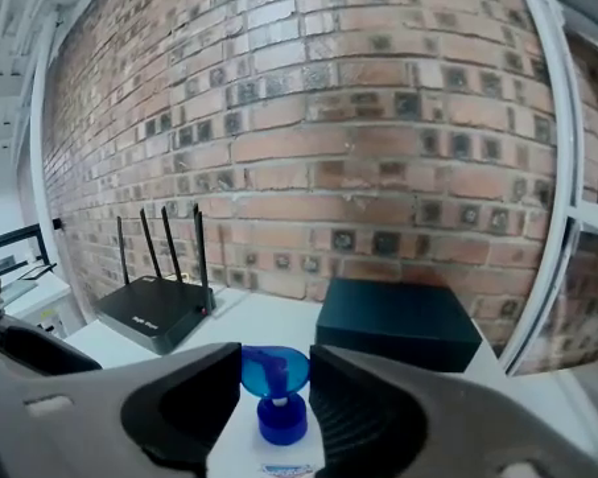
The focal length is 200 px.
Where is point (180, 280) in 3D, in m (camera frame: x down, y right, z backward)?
(0.102, -0.291, -0.434)

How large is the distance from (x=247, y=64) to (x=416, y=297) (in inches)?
21.99

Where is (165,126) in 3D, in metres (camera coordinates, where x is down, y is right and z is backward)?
(-0.305, -0.344, -0.421)

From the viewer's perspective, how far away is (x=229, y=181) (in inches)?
16.37

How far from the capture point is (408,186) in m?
0.33

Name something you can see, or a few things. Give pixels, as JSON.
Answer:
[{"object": "small clear bottle", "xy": [283, 472]}]

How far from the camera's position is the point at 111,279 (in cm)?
72.6

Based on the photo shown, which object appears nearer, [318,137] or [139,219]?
[318,137]

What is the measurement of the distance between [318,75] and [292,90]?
5.6 cm

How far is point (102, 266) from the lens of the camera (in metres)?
0.73

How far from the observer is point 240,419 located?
0.18m

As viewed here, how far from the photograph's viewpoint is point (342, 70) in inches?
11.74

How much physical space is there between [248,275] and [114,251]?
2.281 feet

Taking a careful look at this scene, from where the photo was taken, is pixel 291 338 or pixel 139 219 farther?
pixel 139 219

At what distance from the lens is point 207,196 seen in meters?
0.44

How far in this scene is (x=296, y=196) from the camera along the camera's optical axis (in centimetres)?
38.6

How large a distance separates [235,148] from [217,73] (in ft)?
0.62
